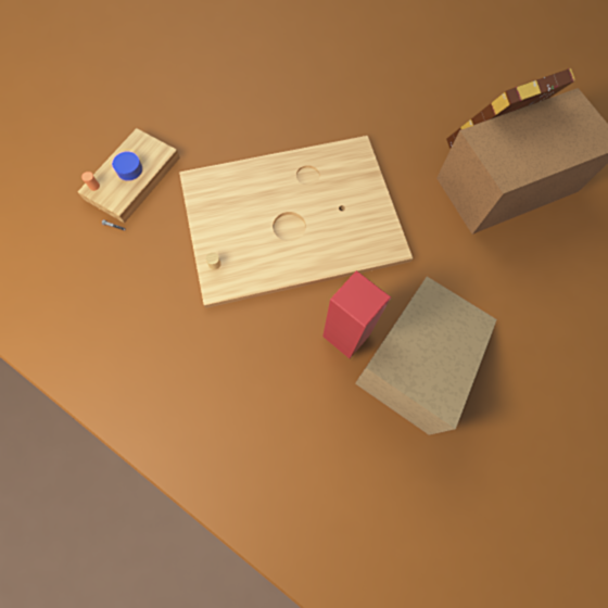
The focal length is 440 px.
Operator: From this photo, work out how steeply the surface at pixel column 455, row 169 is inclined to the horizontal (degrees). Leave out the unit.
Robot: 90
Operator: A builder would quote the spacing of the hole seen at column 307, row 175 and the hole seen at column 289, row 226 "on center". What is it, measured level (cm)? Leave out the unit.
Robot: 6.3
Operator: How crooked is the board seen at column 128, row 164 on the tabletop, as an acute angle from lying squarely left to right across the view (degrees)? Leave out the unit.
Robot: 59
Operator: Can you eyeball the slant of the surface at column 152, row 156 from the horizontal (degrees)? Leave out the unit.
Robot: 0
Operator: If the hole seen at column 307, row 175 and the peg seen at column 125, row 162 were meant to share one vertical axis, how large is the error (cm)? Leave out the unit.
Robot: 18.0
